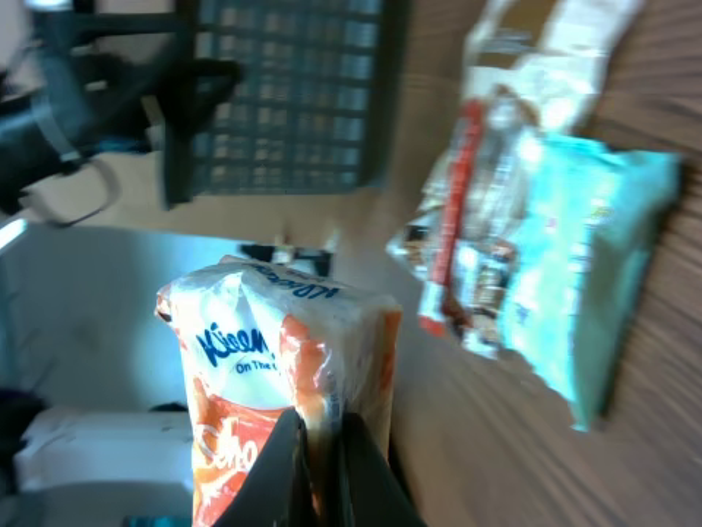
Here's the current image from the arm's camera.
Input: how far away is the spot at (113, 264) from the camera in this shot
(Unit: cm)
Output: 358.4 centimeters
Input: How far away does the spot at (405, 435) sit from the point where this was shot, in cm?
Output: 47.1 centimeters
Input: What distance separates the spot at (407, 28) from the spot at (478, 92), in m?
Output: 0.322 meters
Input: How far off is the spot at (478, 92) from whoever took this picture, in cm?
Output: 30.4 centimeters
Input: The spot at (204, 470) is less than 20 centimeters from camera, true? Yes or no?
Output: Yes
